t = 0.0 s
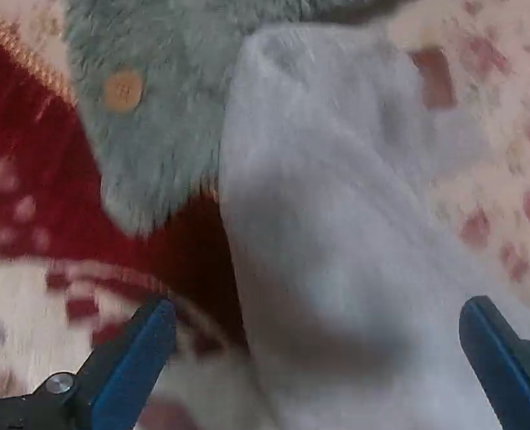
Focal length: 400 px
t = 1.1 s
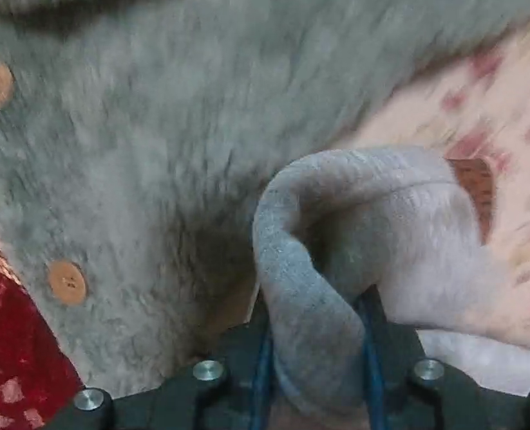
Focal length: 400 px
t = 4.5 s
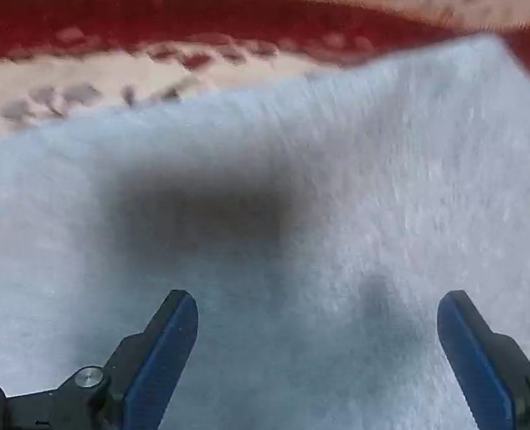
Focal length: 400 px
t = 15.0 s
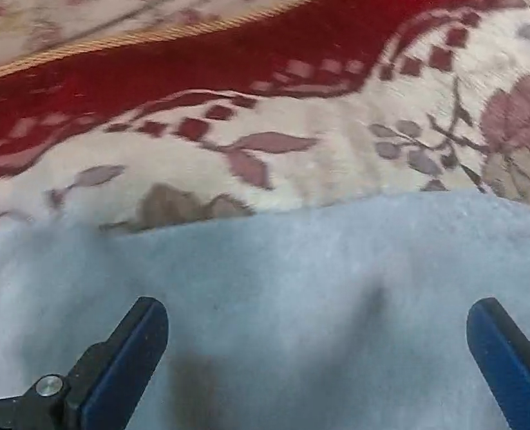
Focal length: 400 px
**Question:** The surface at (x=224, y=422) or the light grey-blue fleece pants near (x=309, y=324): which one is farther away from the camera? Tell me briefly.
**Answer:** It's the light grey-blue fleece pants near (x=309, y=324).

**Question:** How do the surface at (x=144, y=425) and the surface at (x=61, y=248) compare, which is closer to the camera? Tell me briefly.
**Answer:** The surface at (x=144, y=425), I think.

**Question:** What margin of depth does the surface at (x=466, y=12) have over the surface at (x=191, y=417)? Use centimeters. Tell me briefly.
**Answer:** 21.6 centimetres behind.

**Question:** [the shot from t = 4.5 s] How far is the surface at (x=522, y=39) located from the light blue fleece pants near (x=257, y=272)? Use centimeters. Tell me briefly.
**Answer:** Just about 54.4 centimetres.

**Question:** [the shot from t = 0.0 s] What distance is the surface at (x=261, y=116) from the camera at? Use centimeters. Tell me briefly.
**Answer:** Roughly 18.5 centimetres from the viewpoint.

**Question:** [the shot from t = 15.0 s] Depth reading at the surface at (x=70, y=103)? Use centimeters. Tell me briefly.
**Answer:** I'd say 29.9 centimetres.

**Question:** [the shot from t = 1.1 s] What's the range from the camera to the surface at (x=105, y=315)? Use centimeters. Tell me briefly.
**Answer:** Roughly 20.8 centimetres.

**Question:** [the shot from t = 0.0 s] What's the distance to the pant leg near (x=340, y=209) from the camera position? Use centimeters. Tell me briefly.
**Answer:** It's roughly 19.9 centimetres from the lens.

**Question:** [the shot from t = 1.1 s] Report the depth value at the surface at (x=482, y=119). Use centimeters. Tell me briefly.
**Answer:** Approximately 19.8 centimetres.

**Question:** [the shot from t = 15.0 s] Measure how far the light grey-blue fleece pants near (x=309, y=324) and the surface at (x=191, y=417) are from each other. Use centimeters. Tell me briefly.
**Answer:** About 6.0 centimetres, straight-line.

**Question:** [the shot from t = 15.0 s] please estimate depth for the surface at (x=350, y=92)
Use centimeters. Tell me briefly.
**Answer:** The surface at (x=350, y=92) sits about 36.9 centimetres away.

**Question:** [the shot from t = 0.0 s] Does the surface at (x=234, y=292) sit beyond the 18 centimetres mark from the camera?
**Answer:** Yes

